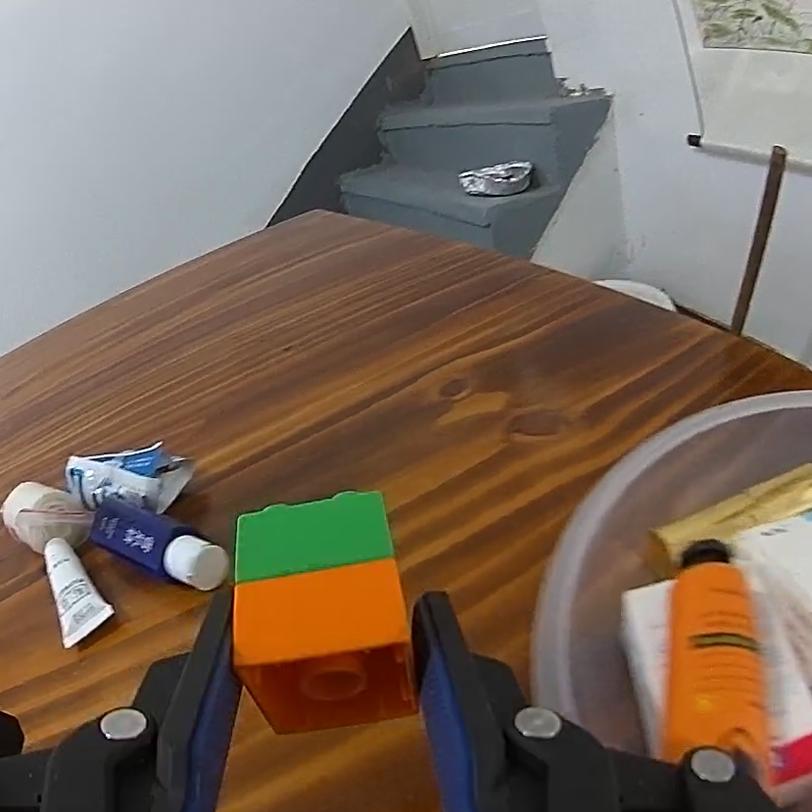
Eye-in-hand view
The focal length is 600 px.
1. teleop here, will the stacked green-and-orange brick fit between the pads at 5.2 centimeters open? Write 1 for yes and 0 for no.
1
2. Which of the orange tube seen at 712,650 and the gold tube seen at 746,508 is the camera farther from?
the gold tube
